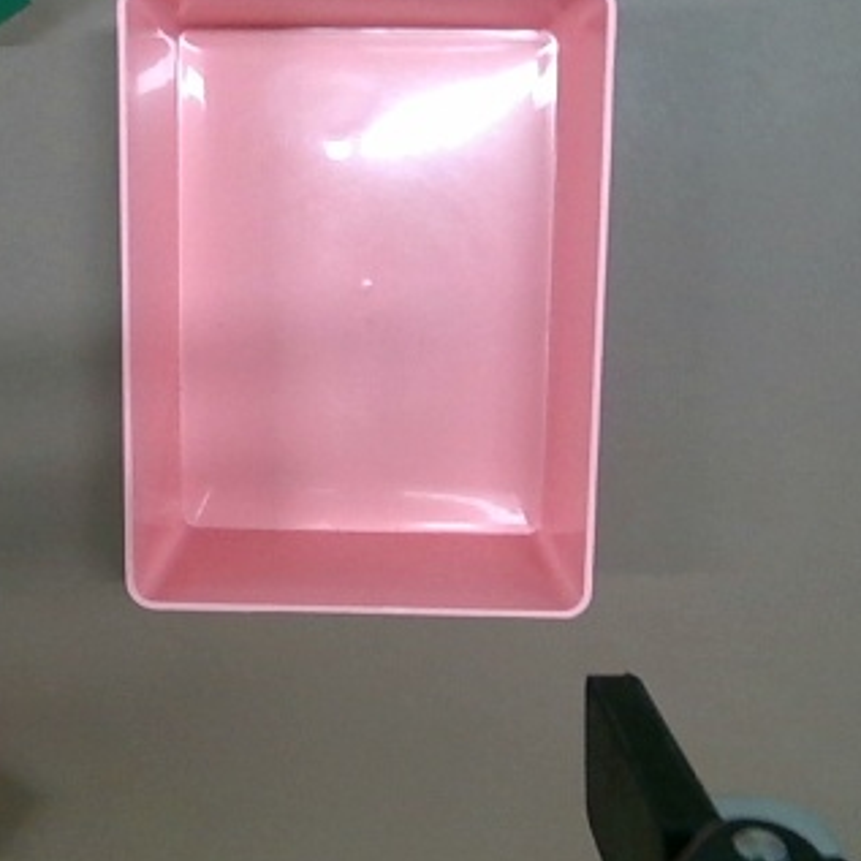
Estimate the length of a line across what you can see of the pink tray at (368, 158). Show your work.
True size: about 24.5 cm
Edges: (126, 294), (602, 297)
Size in pixels = sqrt((602 - 126)^2 + (297 - 294)^2) = 476 px
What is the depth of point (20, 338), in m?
0.632
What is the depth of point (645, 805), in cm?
11.8
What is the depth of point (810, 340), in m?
0.616
